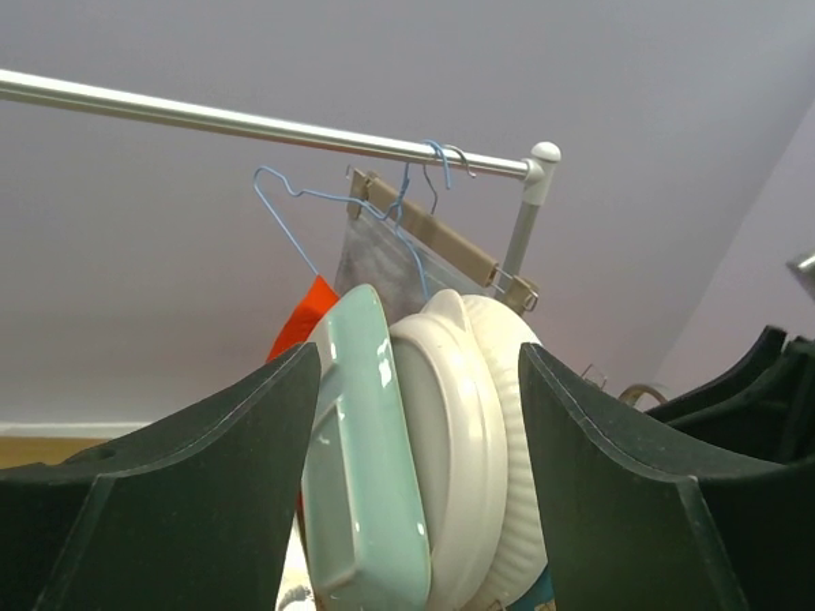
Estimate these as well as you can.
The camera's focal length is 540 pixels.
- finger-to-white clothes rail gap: 365 millimetres
